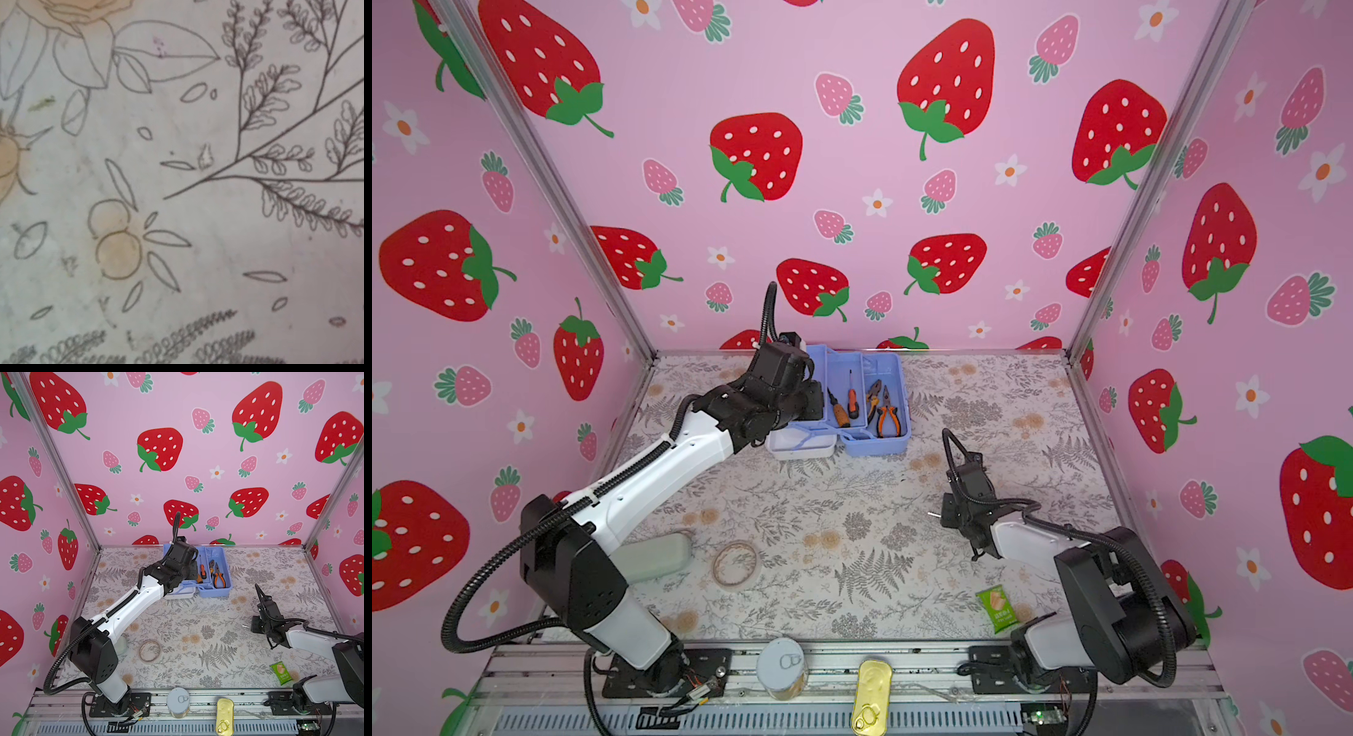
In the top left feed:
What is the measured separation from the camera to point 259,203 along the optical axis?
0.350 feet

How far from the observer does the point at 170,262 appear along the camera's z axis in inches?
4.40

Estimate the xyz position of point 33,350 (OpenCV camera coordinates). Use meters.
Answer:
(-0.031, 0.035, 0.120)

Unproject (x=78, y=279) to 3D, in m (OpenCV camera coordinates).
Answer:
(-0.021, 0.021, 0.119)

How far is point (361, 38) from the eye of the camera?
0.10 meters

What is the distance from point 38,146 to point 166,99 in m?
0.03

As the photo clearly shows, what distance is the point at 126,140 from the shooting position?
0.394 feet

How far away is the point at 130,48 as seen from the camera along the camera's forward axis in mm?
124

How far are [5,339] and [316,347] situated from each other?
7.0 centimetres

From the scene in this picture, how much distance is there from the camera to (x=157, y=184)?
0.12 metres

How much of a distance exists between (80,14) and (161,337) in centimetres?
7.5

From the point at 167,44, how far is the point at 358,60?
4.5cm

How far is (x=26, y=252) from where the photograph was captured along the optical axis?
0.12m

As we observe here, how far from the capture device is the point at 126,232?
11.6 centimetres

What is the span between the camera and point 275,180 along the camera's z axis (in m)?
0.11

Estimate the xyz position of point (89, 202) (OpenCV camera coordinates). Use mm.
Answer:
(-19, 5, 121)
